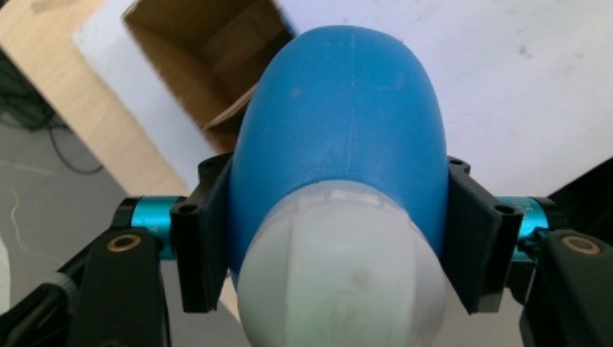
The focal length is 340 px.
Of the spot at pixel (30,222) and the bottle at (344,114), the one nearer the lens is the bottle at (344,114).
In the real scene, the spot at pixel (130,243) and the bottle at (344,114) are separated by 0.056 m, point to point.
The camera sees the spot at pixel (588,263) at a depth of 0.065 m.
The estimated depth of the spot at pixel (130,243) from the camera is 0.070 m.
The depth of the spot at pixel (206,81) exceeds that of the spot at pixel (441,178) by 0.252 m.
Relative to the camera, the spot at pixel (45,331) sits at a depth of 0.060 m.
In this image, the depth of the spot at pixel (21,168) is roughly 1.359 m.
